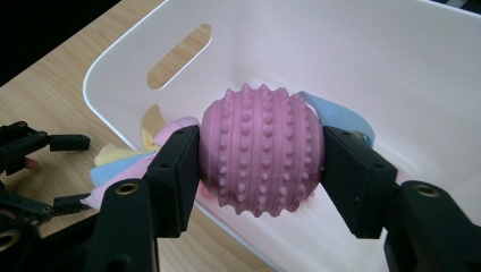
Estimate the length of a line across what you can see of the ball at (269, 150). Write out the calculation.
Actual size: about 4.7 cm
Opposite edges: (200, 150), (323, 150)
Size in the image = 323 - 200 = 123 px
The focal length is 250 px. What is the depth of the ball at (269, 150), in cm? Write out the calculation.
Depth = focal length * actual size / size in the image = 250 * 4.7 / 123 = 9.6 cm
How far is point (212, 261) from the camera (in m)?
0.235
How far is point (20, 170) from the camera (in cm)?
30.7
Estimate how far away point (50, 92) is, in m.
0.364
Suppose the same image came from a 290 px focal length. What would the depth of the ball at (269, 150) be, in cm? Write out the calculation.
Depth = focal length * actual size / size in the image = 290 * 4.7 / 123 = 11.1 cm
